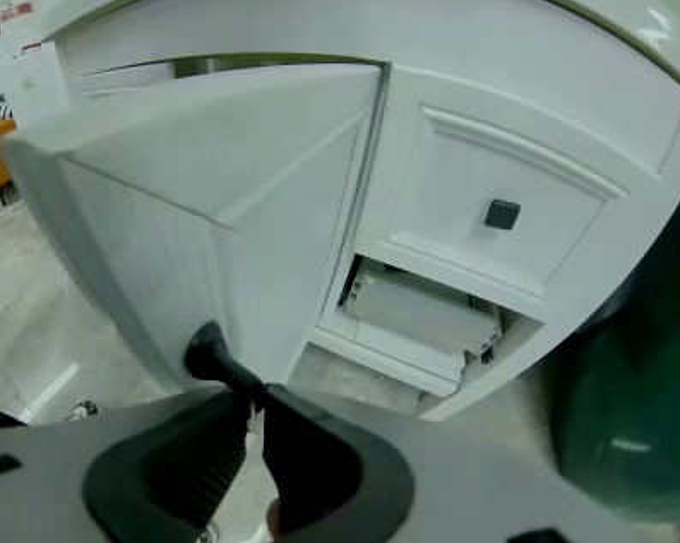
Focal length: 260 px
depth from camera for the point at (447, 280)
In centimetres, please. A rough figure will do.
Maybe 33 centimetres.

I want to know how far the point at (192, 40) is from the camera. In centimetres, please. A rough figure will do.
About 21 centimetres.

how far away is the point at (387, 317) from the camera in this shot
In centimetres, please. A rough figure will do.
It's about 46 centimetres away.

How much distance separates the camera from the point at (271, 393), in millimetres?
96 millimetres from the camera.

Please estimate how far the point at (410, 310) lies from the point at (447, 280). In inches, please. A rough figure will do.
Roughly 5 inches in a straight line.

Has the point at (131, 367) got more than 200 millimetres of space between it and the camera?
Yep.

